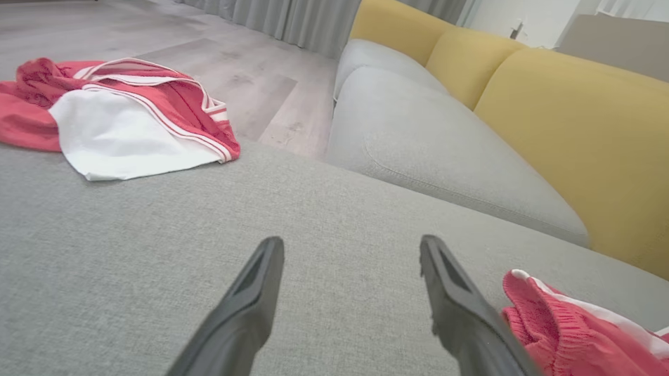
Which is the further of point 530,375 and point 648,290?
point 648,290

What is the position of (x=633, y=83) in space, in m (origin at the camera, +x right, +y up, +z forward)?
(0.756, 0.266, 0.833)

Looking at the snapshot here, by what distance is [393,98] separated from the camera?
3.411 ft

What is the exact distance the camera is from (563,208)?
73.1 centimetres

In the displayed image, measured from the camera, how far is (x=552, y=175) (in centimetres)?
94.3

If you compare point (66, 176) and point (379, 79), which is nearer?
point (66, 176)

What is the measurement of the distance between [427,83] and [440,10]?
2.193 meters

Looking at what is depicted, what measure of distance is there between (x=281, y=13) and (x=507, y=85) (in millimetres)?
2736

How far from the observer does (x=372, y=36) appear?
8.863 feet

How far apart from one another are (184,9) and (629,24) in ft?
10.923

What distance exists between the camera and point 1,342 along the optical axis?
0.526 feet

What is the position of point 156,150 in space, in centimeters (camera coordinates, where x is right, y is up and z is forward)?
(-16.8, 3.5, 33.4)

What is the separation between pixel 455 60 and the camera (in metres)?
2.085

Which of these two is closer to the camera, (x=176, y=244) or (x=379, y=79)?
(x=176, y=244)

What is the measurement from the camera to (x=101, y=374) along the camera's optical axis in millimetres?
162

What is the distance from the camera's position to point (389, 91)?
1101mm

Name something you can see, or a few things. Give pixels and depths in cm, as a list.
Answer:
- shorts (602, 365): 19.6 cm
- yellow backrest (602, 133): 82.8 cm

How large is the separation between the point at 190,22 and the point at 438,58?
6.365 ft
